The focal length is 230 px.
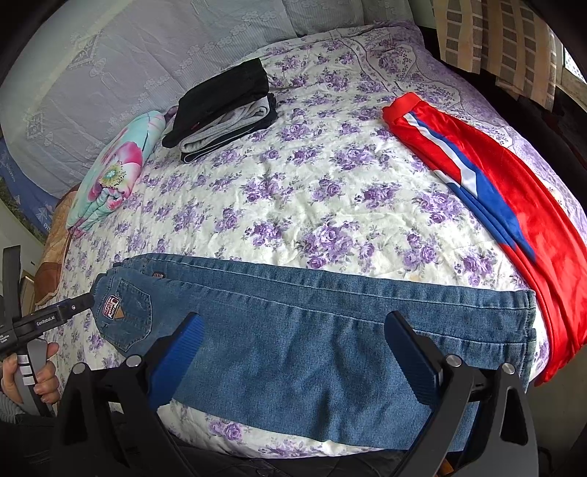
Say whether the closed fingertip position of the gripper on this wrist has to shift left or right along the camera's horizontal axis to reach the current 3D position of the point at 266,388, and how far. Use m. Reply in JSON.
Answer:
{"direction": "left", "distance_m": 0.029}

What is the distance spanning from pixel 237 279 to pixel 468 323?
25.8 centimetres

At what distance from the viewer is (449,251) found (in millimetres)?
210

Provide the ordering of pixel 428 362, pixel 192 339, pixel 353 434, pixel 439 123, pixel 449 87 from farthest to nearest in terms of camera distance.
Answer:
pixel 449 87 → pixel 439 123 → pixel 353 434 → pixel 192 339 → pixel 428 362

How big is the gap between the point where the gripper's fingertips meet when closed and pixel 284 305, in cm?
10.0

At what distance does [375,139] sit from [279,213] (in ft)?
0.711

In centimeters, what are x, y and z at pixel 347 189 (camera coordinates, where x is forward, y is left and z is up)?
(30.3, -7.4, 8.4)

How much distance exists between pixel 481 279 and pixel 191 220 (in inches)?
17.21

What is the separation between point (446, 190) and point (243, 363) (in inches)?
12.99

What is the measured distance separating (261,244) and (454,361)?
0.860 ft

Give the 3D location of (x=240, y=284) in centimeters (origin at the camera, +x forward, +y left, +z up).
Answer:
(26.0, 6.4, -4.1)

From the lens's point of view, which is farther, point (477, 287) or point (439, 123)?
point (439, 123)

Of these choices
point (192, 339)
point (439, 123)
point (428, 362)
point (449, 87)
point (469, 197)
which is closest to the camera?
point (428, 362)

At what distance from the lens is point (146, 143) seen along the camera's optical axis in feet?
1.892

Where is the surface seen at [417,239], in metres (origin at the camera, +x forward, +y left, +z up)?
(0.232, -0.141, 0.011)

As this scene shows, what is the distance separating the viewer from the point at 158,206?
17.34 inches

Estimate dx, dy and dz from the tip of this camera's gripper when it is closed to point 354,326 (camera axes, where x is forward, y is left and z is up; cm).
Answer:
(6.6, -5.4, -3.4)

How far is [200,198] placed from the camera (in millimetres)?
392

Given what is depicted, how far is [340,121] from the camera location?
0.396 meters

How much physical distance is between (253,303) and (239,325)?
2.9 cm

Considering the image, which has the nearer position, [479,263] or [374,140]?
[479,263]

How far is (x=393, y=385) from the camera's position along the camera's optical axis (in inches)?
5.97

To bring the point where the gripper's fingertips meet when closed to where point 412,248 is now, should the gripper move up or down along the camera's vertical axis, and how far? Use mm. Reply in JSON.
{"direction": "up", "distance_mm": 37}

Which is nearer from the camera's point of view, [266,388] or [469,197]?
[266,388]

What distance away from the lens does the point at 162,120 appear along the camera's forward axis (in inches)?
25.86

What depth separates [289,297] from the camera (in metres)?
0.233

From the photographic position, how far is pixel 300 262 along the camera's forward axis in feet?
0.880
